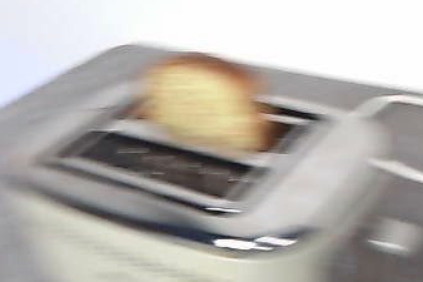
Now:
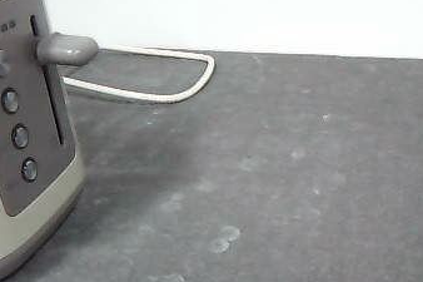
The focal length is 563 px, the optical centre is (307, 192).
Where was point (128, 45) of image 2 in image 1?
[404, 92]
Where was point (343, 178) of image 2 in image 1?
out of view
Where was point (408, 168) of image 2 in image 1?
out of view
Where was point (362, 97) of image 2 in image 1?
out of view
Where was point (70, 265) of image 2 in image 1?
out of view
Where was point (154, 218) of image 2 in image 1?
out of view
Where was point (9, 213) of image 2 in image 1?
out of view
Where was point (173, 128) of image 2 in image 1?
out of view
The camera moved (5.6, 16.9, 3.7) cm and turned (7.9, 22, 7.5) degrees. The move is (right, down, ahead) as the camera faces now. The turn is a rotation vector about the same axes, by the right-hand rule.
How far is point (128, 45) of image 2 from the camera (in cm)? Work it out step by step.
Match in image 1: (404, 92)
Lens distortion: small
With the camera's turn undone = (404, 92) rotated by (-7.9, -22, -7.5) degrees = (177, 173)
Parallax in y = 173 - 45 = 128 px
Pixels from centre = 173 - 192 = -19 px
Depth = (focal length × move down - pixels from centre × move ahead) / parallax = (563 × 16.9 - (-19) × 3.7) / 128 = (9514.7 - (-70.3)) / 128 = 9585 / 128 = 74.9 cm
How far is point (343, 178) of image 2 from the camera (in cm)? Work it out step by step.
Match in image 1: out of view, so can't triangulate
Estimated depth ≈ 44.7 cm
